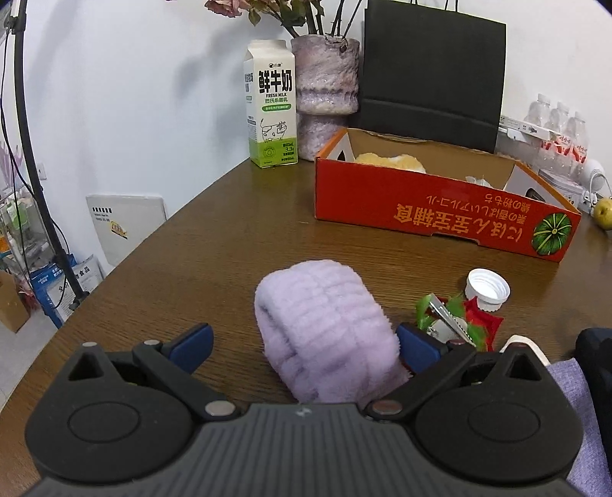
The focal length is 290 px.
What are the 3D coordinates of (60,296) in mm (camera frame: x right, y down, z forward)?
(-1005, 172, 845)

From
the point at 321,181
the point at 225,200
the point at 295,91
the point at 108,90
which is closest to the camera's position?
the point at 321,181

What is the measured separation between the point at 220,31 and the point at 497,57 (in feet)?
1.881

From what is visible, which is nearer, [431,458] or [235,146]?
[431,458]

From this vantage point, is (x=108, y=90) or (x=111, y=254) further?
(x=111, y=254)

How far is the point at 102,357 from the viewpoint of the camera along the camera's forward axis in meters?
0.071

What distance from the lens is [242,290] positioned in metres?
0.224

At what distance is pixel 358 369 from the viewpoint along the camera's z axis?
120 millimetres

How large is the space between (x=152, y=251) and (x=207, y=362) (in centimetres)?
15.8

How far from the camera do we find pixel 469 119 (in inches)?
15.49

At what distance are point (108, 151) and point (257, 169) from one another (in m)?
0.641

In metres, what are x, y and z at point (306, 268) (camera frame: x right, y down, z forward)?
(0.001, 0.008, 0.162)

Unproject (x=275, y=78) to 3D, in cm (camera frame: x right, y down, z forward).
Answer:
(-4.8, -28.8, 40.2)

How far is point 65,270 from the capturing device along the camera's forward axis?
49.5 centimetres

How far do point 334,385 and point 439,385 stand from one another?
0.195ft

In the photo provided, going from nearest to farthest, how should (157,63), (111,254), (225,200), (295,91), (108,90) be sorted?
(225,200) < (295,91) < (157,63) < (108,90) < (111,254)

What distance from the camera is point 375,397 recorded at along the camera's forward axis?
0.398ft

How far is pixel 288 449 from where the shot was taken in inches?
1.82

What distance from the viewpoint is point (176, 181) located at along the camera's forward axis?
0.735 metres

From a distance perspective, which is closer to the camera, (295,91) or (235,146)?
(295,91)

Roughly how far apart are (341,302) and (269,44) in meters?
0.469

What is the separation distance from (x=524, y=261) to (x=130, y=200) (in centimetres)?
100.5

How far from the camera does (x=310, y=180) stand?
0.427 meters
